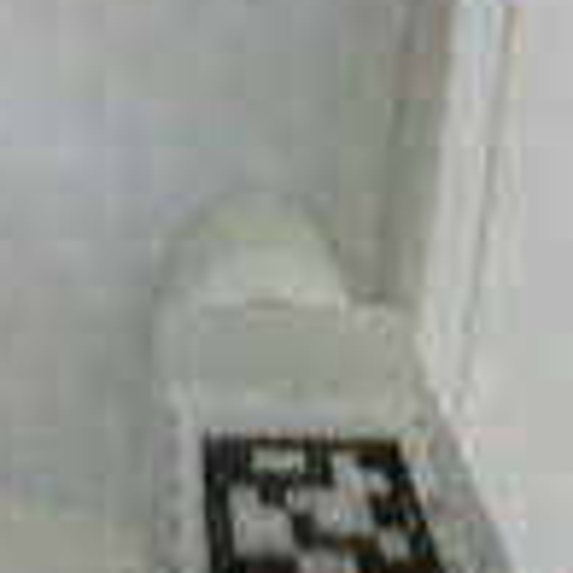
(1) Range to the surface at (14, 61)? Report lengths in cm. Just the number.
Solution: 14.5
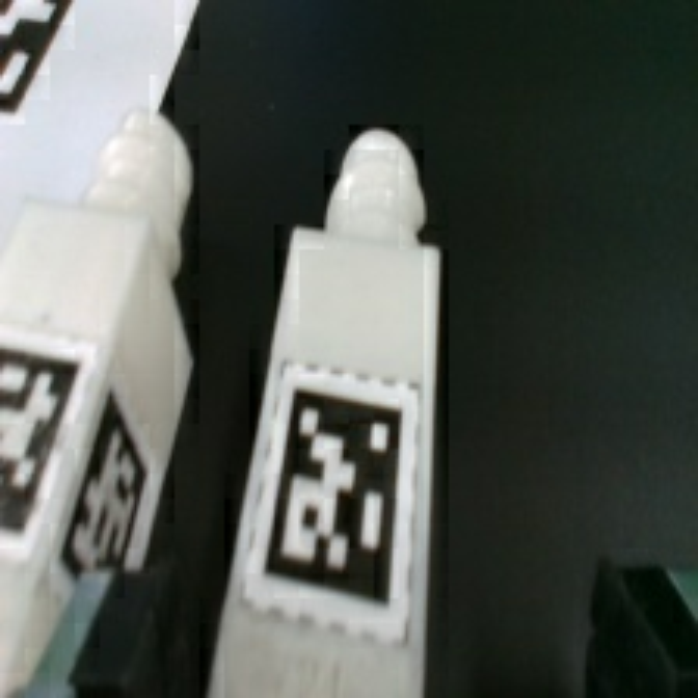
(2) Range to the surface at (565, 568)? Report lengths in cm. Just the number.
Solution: 10.6
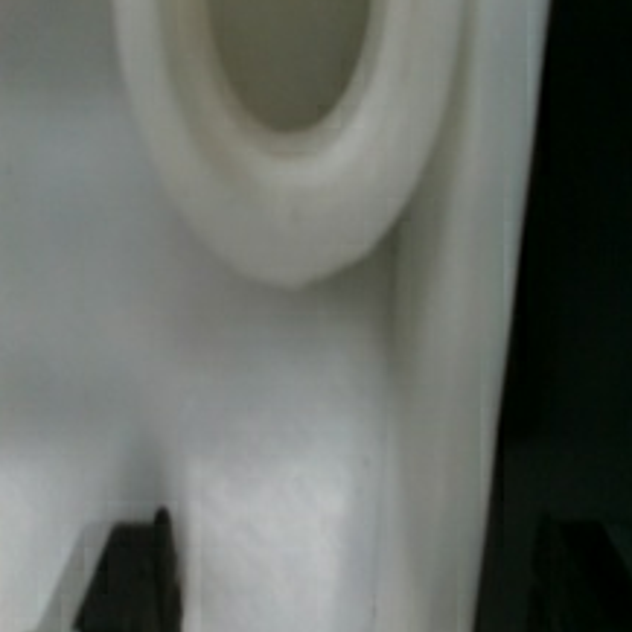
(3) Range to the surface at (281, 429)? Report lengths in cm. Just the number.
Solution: 9.0
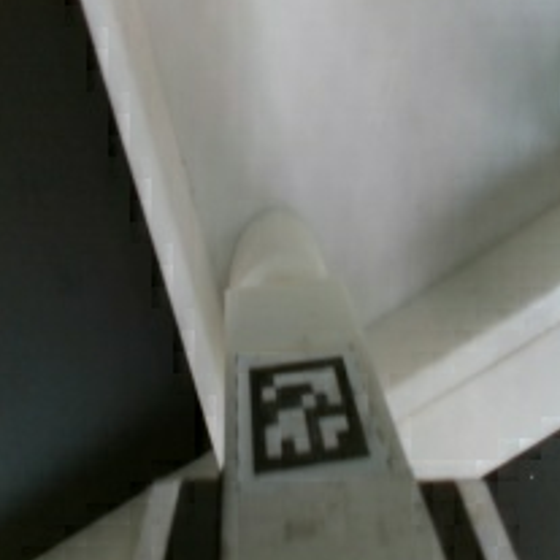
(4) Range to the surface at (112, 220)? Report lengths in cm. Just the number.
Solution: 14.1
